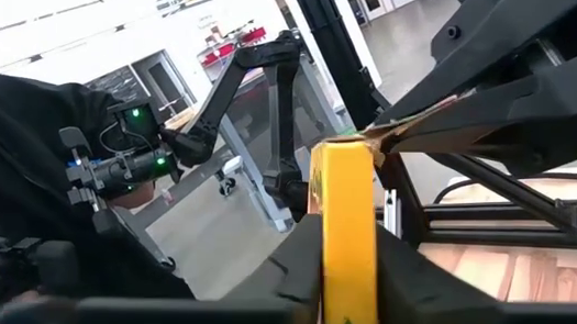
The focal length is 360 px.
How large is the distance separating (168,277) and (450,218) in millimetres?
585

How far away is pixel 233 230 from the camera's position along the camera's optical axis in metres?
3.071

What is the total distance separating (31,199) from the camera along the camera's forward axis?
0.581m

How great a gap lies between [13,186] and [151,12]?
4.650m

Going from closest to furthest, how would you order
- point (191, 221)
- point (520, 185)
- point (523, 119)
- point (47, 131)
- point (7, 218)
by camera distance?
point (523, 119) → point (520, 185) → point (7, 218) → point (47, 131) → point (191, 221)

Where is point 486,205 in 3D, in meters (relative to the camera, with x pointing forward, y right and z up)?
(0.536, 0.306, -0.068)

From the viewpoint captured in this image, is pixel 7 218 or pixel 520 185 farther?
pixel 7 218

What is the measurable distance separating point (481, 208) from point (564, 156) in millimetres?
459

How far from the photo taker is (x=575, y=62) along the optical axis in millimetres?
107

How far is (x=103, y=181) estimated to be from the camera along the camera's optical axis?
561 mm

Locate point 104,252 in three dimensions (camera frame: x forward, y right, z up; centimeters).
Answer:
(65.3, -33.1, -16.3)

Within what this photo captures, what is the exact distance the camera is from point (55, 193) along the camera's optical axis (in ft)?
1.979

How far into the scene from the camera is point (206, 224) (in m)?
3.398

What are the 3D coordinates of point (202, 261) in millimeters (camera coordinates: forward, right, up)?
(2842, -675, -794)

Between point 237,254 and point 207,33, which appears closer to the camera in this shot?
point 237,254

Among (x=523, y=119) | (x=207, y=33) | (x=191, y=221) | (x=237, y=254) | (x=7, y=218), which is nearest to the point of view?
(x=523, y=119)

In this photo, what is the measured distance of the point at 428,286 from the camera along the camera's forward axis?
0.062 meters

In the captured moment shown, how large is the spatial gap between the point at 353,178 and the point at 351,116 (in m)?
0.438

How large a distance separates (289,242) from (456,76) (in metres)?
0.082

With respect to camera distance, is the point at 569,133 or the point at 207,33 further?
the point at 207,33

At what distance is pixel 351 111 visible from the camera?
1.638ft

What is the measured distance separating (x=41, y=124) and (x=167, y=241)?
2.910 m

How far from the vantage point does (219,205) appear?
3566 mm
